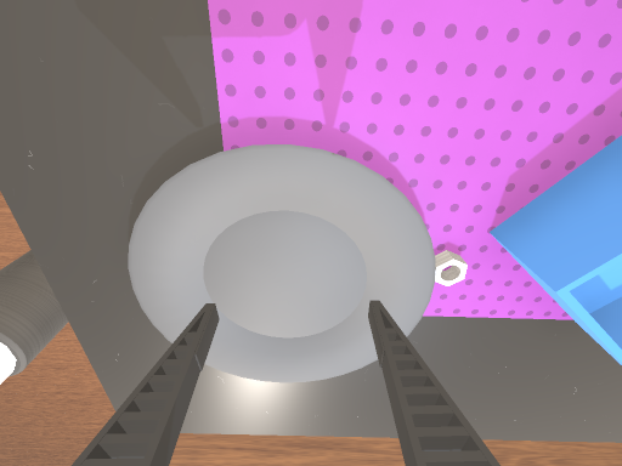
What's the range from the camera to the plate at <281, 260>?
Around 9.4 in
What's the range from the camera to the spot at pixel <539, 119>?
Around 7.4 in
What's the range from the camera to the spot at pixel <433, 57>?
Around 6.6 in
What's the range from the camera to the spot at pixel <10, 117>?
Around 7.2 in
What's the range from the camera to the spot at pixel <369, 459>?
Around 19.4 in
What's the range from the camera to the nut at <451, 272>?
Around 9.7 in
